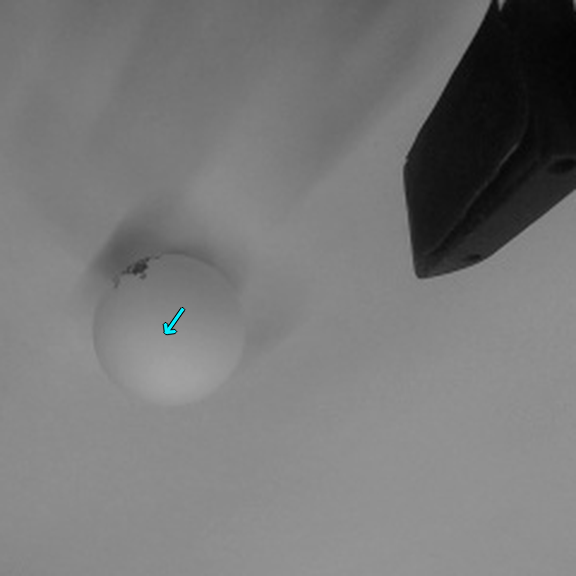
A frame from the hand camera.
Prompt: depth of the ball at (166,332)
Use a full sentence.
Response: From the lens, the ball at (166,332) is about 12 cm away.

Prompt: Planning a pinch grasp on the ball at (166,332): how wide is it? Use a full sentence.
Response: To fit around the ball at (166,332), the fingers should spread 4 cm.

